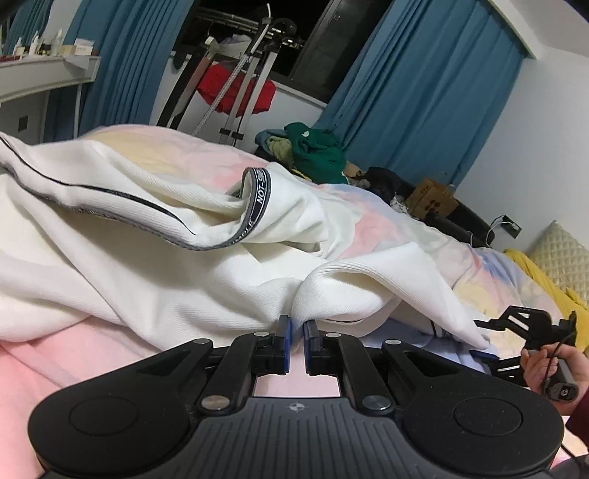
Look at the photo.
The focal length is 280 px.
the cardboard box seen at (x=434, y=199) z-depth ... 1.8 m
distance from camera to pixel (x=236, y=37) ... 1.7 m
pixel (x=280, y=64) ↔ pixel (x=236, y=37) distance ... 0.6 m
